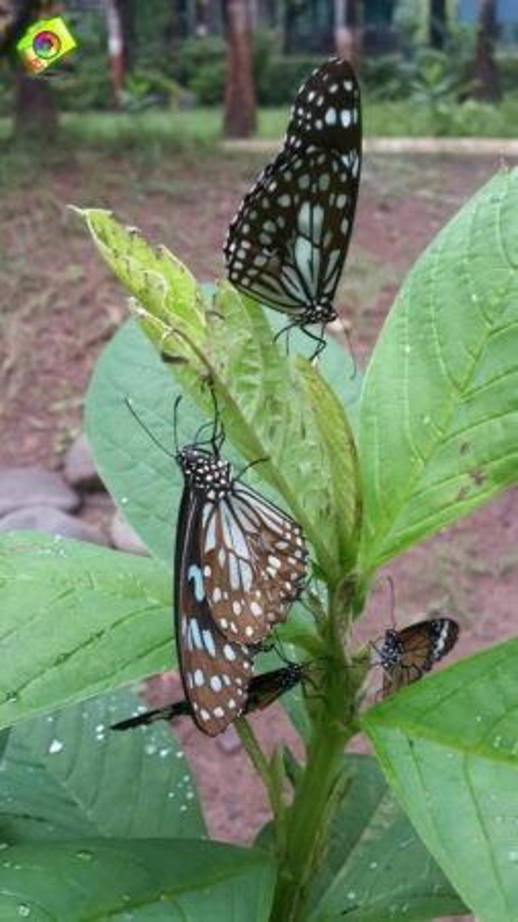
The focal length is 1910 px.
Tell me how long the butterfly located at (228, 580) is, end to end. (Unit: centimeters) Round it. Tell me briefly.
End to end, the butterfly located at (228, 580) spans about 6 centimeters.
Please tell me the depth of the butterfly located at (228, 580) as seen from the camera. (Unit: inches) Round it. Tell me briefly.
From the lens, the butterfly located at (228, 580) is about 13 inches away.
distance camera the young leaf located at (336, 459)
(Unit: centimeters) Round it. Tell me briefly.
The z-distance from the camera to the young leaf located at (336, 459) is 34 centimeters.
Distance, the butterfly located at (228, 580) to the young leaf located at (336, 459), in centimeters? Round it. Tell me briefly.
Straight-line distance, the butterfly located at (228, 580) to the young leaf located at (336, 459): 3 centimeters.
